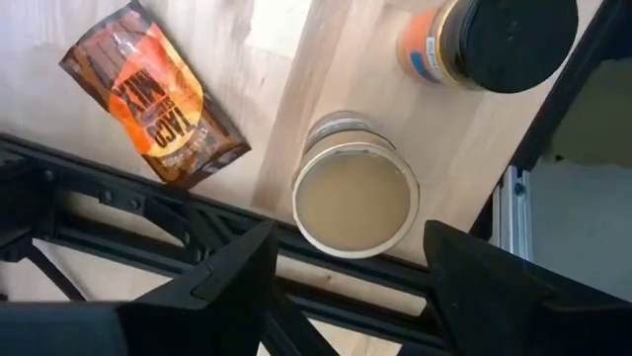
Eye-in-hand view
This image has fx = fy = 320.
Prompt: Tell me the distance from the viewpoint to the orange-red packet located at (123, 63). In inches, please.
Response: Roughly 9 in.

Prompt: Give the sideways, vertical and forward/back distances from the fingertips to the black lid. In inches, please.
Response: About 3 in to the right, 3 in up and 1 in forward.

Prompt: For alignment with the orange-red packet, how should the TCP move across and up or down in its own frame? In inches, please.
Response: The move is 6 in to the left and 2 in up.

